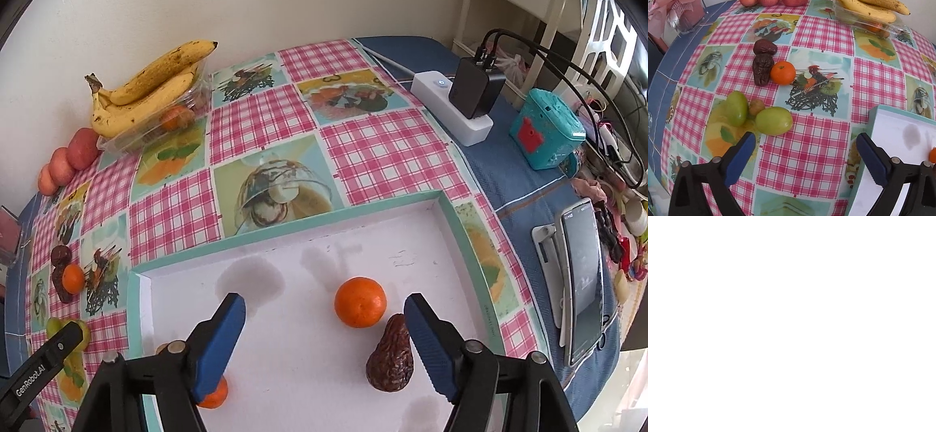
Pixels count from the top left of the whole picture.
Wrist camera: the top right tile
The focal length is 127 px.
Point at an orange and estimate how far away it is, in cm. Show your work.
Pixel: (782, 72)
Edges: (770, 70), (795, 76)
Apparent size = sqrt((795 - 770)^2 + (76 - 70)^2) = 26 px
Real size: about 4.0 cm
Depth = focal length * real size / apparent size = 127 * 4.0 / 26 = 19.5 cm
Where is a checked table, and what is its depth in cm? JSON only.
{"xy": [803, 149], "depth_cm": 17.1}
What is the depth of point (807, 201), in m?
0.140
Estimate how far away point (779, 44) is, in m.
0.237
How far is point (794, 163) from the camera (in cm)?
16.3
